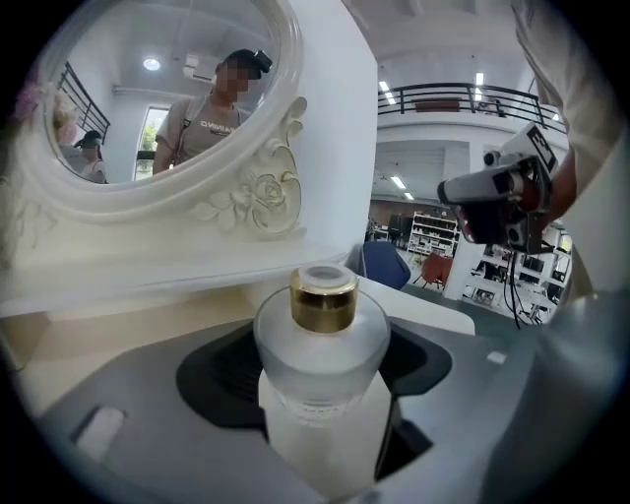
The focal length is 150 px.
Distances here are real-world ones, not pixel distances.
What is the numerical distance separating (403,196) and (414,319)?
4153 millimetres

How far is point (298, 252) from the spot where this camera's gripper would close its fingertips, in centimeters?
16.7

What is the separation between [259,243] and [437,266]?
3.10 meters

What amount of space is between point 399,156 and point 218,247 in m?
3.79

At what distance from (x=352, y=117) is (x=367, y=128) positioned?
0.16 meters

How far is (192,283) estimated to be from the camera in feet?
0.40

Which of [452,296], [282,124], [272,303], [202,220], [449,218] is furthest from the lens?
[449,218]

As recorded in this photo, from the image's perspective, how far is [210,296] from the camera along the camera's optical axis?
0.23 m

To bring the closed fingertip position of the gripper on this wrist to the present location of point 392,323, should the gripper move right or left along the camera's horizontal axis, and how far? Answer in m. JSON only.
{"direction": "right", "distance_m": 0.039}

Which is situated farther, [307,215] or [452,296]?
[452,296]

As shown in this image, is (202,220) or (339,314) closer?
(339,314)

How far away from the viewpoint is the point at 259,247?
0.864ft

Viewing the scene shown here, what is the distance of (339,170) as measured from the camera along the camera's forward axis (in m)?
0.50

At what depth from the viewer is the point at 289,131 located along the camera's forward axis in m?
0.26

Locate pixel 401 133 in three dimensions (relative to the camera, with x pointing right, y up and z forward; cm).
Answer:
(148.3, 205.0, 200.6)

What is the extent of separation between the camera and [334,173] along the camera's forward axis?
1.575 feet

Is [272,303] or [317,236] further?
[317,236]

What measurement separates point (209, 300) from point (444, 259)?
127.67 inches

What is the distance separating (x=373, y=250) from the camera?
73.9 cm

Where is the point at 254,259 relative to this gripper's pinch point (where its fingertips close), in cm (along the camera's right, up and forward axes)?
(-9.7, 3.9, 9.4)

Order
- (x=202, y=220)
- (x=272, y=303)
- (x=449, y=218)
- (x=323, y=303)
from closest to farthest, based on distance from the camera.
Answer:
(x=323, y=303)
(x=272, y=303)
(x=202, y=220)
(x=449, y=218)

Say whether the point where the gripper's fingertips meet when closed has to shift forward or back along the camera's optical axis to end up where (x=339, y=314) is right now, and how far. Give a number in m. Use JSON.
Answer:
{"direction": "back", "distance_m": 0.039}

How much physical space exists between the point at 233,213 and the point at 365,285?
33.8 cm

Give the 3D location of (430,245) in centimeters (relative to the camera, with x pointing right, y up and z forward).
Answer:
(293.0, 10.5, 327.9)

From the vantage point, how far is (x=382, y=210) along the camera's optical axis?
363.8 cm

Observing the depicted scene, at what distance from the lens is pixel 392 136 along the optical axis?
6.937ft

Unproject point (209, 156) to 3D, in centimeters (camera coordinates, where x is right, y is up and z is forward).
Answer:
(-16.1, 14.0, 17.2)
